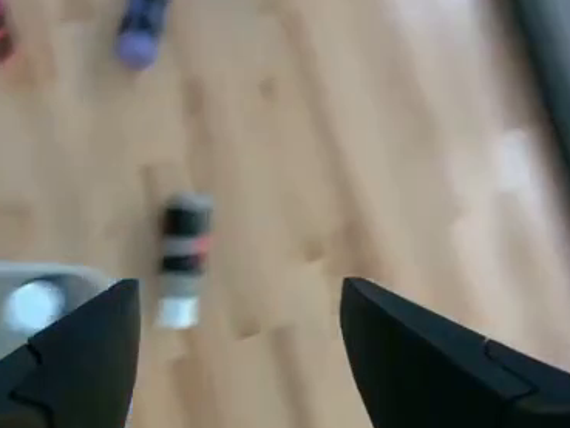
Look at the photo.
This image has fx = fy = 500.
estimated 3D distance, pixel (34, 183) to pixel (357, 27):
0.325 m
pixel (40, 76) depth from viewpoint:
0.375 m
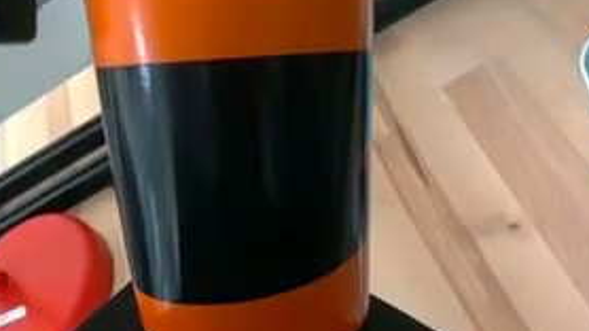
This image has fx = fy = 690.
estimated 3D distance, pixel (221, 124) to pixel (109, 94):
0.015 m
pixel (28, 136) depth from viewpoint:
0.684 m
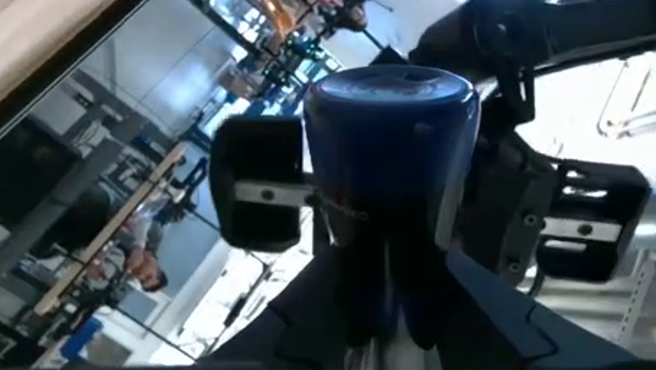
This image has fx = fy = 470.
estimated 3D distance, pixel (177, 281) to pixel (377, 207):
3.482 m
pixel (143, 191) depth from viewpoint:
2.806 m
